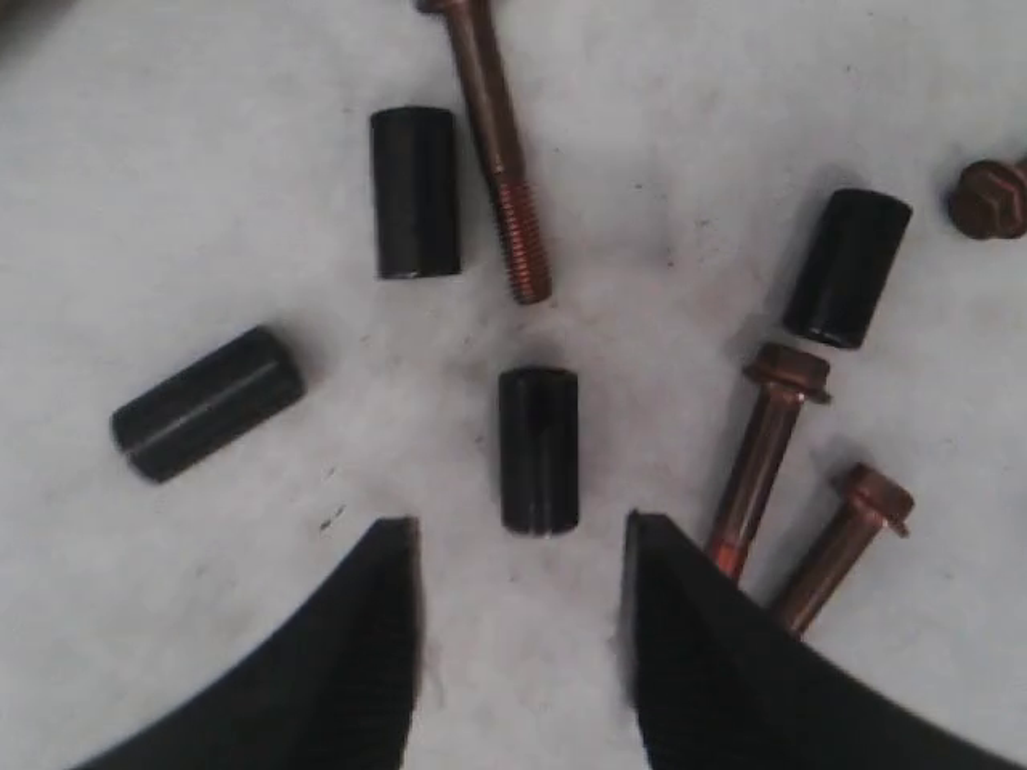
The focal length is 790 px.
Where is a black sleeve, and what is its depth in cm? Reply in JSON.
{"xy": [536, 448], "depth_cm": 17.1}
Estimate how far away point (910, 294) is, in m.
0.199
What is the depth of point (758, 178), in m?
0.189
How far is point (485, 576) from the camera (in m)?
0.191
